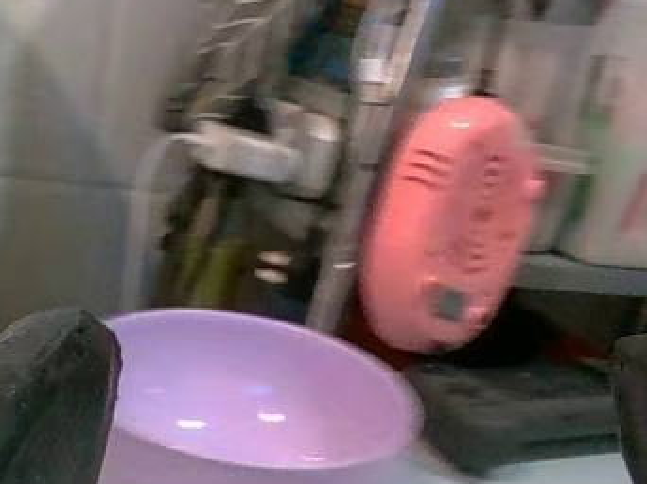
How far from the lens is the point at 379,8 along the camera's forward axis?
0.463m

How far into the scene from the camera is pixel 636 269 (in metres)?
0.616

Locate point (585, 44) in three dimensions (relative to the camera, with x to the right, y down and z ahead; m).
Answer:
(0.196, -0.147, 0.597)

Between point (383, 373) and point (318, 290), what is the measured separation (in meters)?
0.147

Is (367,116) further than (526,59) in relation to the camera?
No

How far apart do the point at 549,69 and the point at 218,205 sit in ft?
0.941

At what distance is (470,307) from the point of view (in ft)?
1.536

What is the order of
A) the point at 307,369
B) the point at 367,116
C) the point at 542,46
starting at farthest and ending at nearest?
the point at 542,46, the point at 367,116, the point at 307,369

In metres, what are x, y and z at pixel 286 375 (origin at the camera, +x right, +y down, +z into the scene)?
(-0.018, 0.066, 0.375)

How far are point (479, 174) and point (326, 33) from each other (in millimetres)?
243

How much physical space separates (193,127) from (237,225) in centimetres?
8.6

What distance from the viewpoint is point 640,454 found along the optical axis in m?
0.093

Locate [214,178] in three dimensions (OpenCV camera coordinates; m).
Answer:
(-0.093, -0.054, 0.658)

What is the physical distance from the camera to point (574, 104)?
605 millimetres

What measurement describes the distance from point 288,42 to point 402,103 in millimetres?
181

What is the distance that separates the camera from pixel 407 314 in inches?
17.09

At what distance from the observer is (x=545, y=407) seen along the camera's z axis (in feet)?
1.405

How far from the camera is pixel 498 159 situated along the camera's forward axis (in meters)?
0.456

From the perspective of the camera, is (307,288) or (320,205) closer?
(307,288)

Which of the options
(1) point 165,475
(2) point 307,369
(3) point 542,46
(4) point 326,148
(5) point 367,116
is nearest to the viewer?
(1) point 165,475

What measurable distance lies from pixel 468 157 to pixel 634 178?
0.207 m

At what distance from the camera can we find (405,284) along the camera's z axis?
0.427 meters
